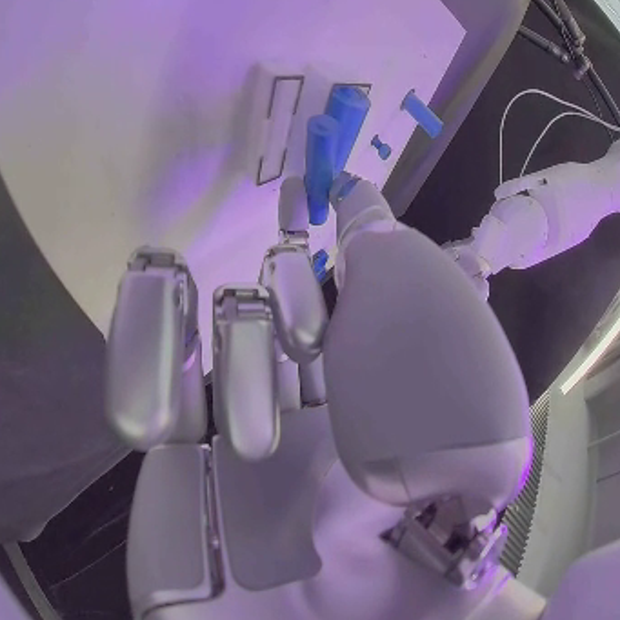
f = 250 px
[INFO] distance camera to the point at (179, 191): 11.2 cm
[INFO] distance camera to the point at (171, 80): 6.9 cm
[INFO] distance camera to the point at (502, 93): 41.2 cm
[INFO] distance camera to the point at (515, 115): 41.8 cm
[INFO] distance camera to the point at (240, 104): 9.9 cm
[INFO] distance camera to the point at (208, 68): 7.5 cm
